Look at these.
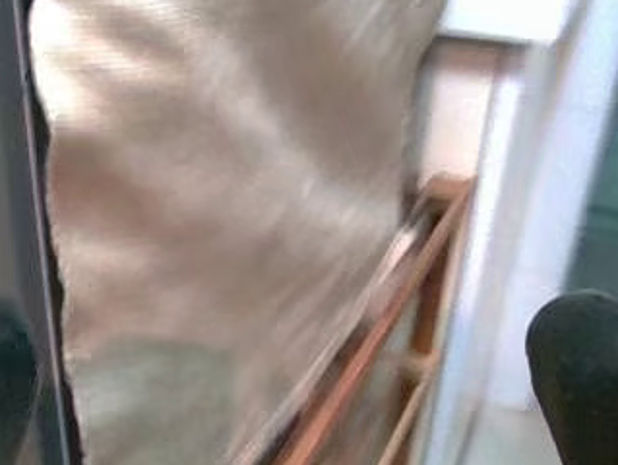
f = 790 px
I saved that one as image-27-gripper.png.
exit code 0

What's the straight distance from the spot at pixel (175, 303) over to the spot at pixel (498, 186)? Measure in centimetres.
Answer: Straight line: 50.5 cm.
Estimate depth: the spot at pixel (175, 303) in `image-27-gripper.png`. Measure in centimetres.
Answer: 27.6 cm.
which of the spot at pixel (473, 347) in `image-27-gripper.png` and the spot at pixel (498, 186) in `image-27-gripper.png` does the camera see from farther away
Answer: The spot at pixel (473, 347) in `image-27-gripper.png` is the farther one.
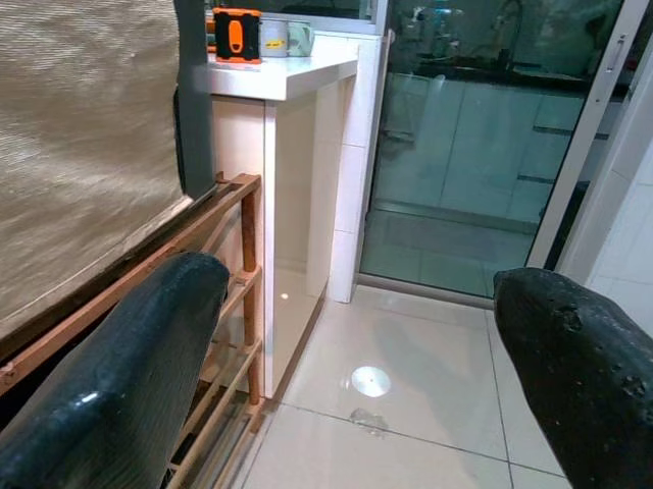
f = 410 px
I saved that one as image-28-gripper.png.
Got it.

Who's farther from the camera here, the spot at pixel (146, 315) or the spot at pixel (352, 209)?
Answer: The spot at pixel (352, 209), it's more distant.
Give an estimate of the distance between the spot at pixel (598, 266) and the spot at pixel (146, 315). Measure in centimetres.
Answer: About 126.7 cm, straight-line.
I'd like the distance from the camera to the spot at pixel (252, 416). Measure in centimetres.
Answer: 88.1 cm.
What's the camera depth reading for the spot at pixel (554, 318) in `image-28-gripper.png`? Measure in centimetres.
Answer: About 7.6 cm from the camera.
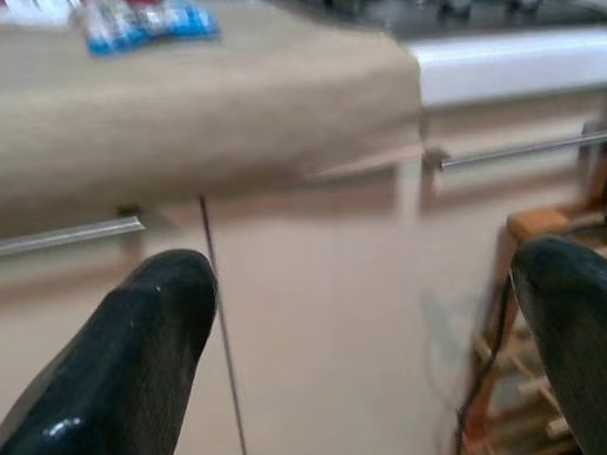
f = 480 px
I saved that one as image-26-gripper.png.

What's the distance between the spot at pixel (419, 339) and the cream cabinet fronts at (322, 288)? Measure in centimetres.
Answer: Straight line: 16.0 cm.
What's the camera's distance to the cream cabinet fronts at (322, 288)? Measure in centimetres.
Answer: It's about 44.5 cm away.
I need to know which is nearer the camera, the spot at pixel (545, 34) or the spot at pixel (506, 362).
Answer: The spot at pixel (545, 34) is closer to the camera.
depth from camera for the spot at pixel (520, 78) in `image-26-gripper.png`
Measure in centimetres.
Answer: The spot at pixel (520, 78) in `image-26-gripper.png` sits about 38.3 cm away.
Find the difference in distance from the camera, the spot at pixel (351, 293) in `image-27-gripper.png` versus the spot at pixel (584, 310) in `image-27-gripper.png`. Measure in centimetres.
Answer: The spot at pixel (351, 293) in `image-27-gripper.png` is 37.1 cm farther back.
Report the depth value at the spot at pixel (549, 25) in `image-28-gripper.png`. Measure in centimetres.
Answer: 106.1 cm from the camera.
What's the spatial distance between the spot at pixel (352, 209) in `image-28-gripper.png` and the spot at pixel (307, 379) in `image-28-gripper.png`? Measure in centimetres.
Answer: The distance is about 48.1 cm.
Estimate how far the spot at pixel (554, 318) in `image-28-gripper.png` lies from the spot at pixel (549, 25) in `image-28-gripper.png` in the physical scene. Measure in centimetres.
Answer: Straight line: 125.2 cm.
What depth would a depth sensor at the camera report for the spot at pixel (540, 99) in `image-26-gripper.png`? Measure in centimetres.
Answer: Somewhere near 41.2 cm.
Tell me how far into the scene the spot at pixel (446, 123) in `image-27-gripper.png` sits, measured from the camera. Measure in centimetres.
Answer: Maybe 71.8 cm.
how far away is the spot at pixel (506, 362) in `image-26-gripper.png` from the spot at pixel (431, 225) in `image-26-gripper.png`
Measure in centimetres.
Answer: It's about 22.3 cm.
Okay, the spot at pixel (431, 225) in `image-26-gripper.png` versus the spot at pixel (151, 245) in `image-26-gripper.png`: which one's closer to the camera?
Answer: That's the spot at pixel (151, 245) in `image-26-gripper.png`.
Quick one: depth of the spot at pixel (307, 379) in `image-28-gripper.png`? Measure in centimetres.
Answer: That's 106.2 cm.
